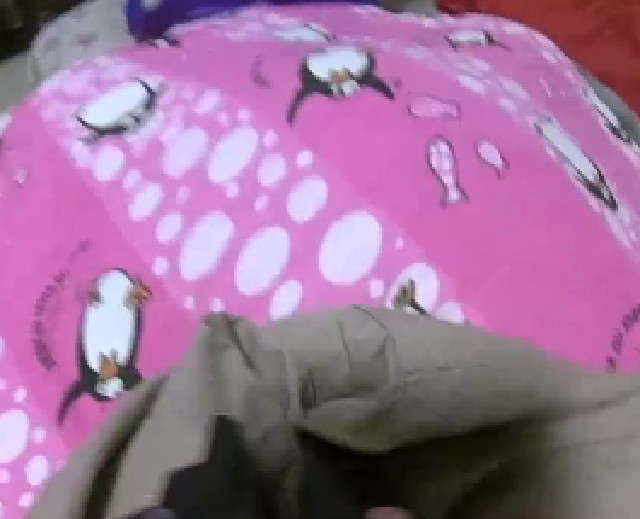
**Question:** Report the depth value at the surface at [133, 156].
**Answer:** Looks like 0.177m.

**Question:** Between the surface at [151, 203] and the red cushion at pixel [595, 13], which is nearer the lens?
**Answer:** The surface at [151, 203] sits closer.

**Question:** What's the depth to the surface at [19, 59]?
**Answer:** I'd estimate 1.476m.

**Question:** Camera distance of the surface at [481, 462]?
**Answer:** The surface at [481, 462] sits about 0.097m away.

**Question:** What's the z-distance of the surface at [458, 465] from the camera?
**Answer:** 0.097m from the camera.

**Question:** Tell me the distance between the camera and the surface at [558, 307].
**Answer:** Looks like 0.129m.

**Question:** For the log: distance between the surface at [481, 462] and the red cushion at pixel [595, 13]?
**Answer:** Just about 0.532m.

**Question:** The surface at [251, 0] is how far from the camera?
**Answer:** The camera is 0.374m from the surface at [251, 0].

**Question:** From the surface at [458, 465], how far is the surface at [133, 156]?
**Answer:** About 0.163m, straight-line.

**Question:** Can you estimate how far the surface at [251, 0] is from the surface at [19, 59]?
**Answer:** roughly 1.696m

